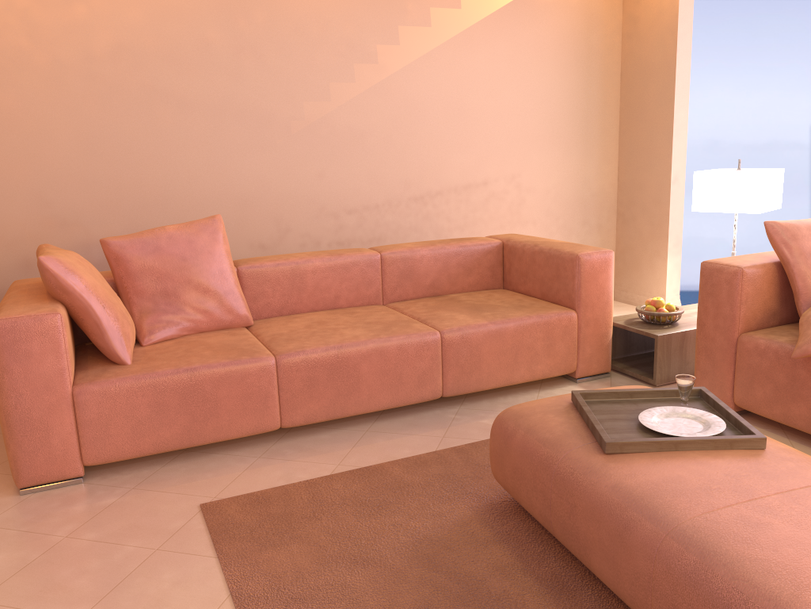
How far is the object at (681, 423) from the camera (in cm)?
206.4
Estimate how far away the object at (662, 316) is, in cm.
361.3
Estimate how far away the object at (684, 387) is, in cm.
223.0
